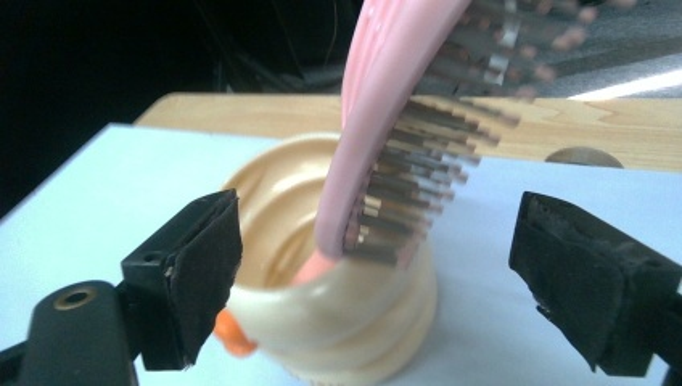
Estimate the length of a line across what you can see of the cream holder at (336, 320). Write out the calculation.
Physical span: about 12.6 cm
Opposite edges: (238, 171), (403, 367)
Span in pixels = sqrt((403 - 238)^2 + (367 - 171)^2) = 256 px
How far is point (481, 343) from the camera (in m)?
0.18
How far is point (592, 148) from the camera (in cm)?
25.9
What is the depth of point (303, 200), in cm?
20.1
